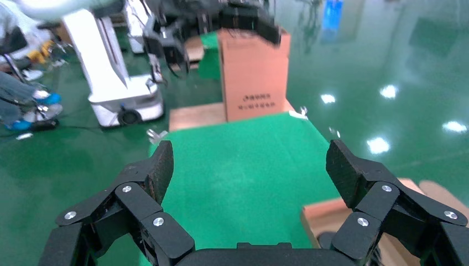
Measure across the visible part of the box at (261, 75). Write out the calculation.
Physical size ≈ 40.4 cm
Edge pixels: (220, 75), (287, 75)
Apparent size = 287 − 220 = 67 px
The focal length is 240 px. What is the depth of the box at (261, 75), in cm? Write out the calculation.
Distance = focal length × physical size / apparent size = 240 × 40.4 / 67 = 144.7 cm
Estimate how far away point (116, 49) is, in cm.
198.0
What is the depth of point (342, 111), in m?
1.919
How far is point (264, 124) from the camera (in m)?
0.908
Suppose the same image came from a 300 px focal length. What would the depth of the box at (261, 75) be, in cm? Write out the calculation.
Distance = focal length × physical size / apparent size = 300 × 40.4 / 67 = 180.9 cm
